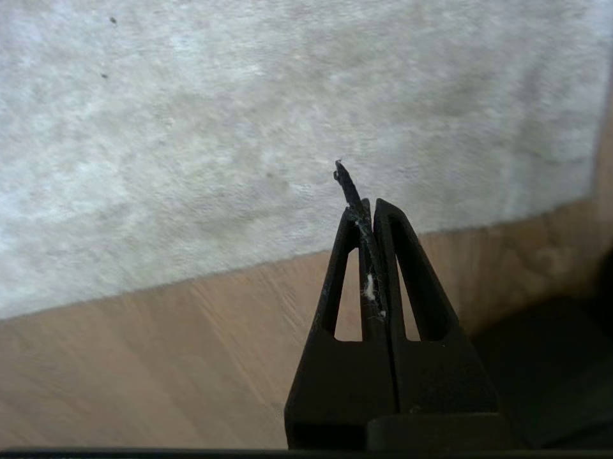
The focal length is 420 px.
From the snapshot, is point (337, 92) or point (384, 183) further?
point (384, 183)

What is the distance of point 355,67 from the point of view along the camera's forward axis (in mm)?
367

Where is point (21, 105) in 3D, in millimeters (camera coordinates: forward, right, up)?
(402, -264, 115)

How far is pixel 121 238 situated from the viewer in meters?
0.487

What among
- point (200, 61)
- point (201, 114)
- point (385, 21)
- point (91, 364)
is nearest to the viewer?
point (385, 21)

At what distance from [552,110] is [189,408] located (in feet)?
2.178

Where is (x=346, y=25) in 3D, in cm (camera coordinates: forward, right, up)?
(34.8, 3.4, 17.3)

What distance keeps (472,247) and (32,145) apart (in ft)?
1.594

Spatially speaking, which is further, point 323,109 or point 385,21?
point 323,109

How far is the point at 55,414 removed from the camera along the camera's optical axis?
2.310 feet

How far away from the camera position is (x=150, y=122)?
0.404 m

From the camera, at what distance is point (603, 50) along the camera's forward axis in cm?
34.9

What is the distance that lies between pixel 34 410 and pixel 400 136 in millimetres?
726

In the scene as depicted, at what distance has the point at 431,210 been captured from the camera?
1.455ft

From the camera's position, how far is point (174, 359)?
619 mm

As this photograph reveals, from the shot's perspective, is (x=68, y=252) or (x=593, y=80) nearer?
(x=593, y=80)

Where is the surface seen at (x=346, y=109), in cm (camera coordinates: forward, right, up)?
(38.9, 3.8, 11.4)

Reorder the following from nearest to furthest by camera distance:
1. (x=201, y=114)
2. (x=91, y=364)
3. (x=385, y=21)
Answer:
1. (x=385, y=21)
2. (x=201, y=114)
3. (x=91, y=364)

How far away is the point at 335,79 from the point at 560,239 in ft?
1.102

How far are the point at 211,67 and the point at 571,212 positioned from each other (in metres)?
0.420

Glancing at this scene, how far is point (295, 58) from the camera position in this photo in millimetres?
365

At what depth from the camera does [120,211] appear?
18.35 inches

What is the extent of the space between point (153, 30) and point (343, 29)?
0.160 meters
